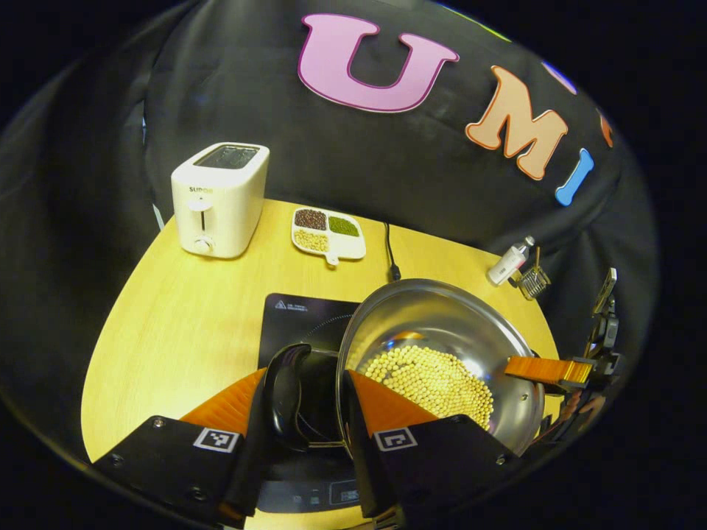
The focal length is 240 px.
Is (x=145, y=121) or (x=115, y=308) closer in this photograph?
(x=115, y=308)

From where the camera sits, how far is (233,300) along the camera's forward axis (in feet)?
0.93

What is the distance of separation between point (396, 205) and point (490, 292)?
1.236ft

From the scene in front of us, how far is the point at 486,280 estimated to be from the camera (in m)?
0.61

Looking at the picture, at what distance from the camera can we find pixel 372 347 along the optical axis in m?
0.21

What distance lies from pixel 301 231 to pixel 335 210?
0.510ft

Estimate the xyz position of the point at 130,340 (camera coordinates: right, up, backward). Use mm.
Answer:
(-258, -105, -170)

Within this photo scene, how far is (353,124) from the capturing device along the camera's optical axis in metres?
0.40

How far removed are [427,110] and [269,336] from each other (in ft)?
1.78

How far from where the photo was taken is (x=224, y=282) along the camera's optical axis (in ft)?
0.98

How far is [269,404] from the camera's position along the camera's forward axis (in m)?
0.09

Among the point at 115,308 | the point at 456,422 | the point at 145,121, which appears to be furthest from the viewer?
the point at 145,121

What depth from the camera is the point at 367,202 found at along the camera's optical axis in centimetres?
55.2

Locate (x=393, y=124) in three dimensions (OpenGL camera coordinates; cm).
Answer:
(10.0, 32.6, -40.4)

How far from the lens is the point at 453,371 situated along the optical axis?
230 millimetres

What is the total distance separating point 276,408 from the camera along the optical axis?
8.8 cm

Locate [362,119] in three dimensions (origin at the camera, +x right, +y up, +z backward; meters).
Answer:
(0.035, 0.331, -0.392)

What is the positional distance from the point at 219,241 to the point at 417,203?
0.47m

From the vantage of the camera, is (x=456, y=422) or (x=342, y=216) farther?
(x=342, y=216)

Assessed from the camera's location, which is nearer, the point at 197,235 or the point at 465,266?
the point at 197,235

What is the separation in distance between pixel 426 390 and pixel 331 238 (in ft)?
1.13

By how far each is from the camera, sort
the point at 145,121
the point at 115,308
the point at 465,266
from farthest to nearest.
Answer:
the point at 465,266
the point at 145,121
the point at 115,308

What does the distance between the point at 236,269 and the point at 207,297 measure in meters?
0.07
